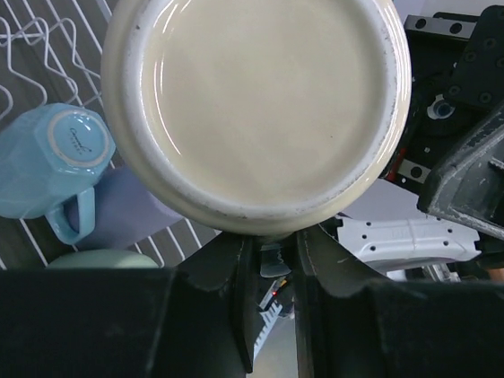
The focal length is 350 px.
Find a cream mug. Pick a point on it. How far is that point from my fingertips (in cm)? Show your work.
Where the fingertips would meet: at (274, 208), depth: about 14.9 cm
Cream mug: at (256, 76), depth: about 9.4 cm
Ahead = object depth - fingertip depth = 9.4 - 14.9 = -5.5 cm
Right of the fingertips: about -0.5 cm
Down from the fingertips: about -4.2 cm
Total distance = sqrt(ahead^2 + right^2 + down^2) = sqrt((-5.5)^2 + (-0.5)^2 + (-4.2)^2) = 6.9 cm
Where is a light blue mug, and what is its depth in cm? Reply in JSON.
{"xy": [49, 158], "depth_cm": 25.1}
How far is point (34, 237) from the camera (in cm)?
33.1
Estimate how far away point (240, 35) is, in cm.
9.2
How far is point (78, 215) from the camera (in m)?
0.32
